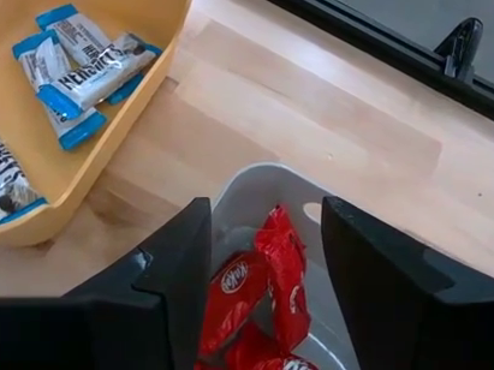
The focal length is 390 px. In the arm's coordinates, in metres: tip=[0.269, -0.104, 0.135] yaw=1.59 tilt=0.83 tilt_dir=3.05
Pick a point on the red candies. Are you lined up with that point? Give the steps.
Red candies: pixel (254, 287)
Spot straight below the gripper: (232, 283)
Offset right in the picture: about 0.012 m
Offset up in the picture: about -0.002 m
Picture right, in the arm's axes = (cos(yaw), sin(yaw)) = (cos(1.59), sin(1.59)) = (-0.019, 1.000)
Picture up, in the arm's axes = (-sin(yaw), cos(yaw)) = (-1.000, -0.019)
Move = offset right * picture right + offset up * picture up = 0.012 * (-0.019, 1.000) + (-0.002) * (-1.000, -0.019) = (0.002, 0.012) m
Goal = tip + move = (0.269, -0.104) + (0.002, 0.012) = (0.271, -0.092) m
Length of the move = sqrt(0.002^2 + 0.012^2) = 0.012 m
Lined up (within 0.02 m)? 0.012 < 0.02, so yes
